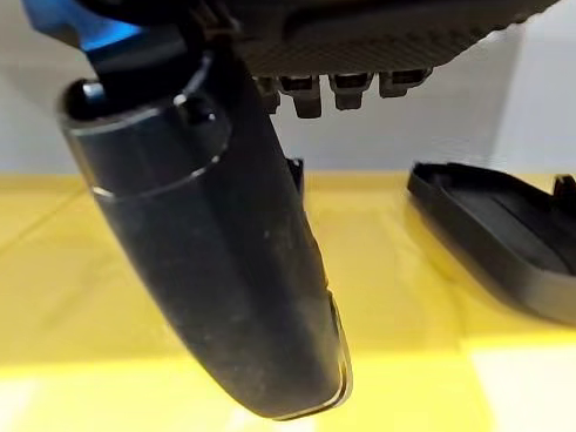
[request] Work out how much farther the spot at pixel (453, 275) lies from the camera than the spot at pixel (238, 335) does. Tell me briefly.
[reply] Close to 203 millimetres.
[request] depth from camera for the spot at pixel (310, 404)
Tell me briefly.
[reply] Around 93 millimetres.
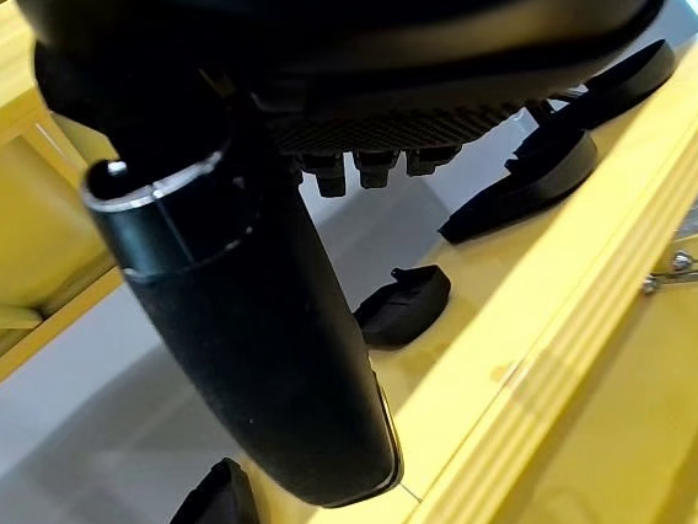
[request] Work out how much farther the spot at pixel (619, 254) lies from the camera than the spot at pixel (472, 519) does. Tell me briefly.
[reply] Close to 107 millimetres.
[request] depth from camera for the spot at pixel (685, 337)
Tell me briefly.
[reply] Around 672 millimetres.
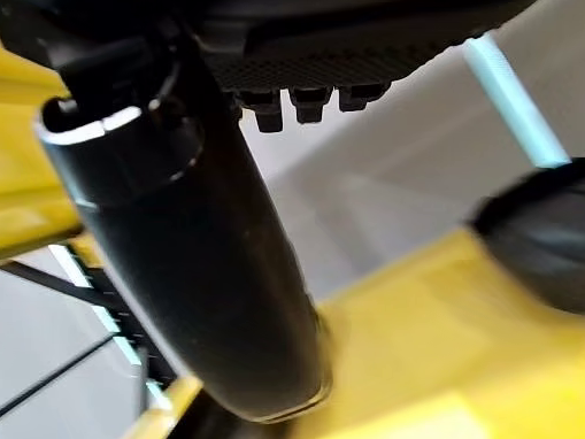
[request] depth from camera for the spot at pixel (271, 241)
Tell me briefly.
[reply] Around 70 millimetres.
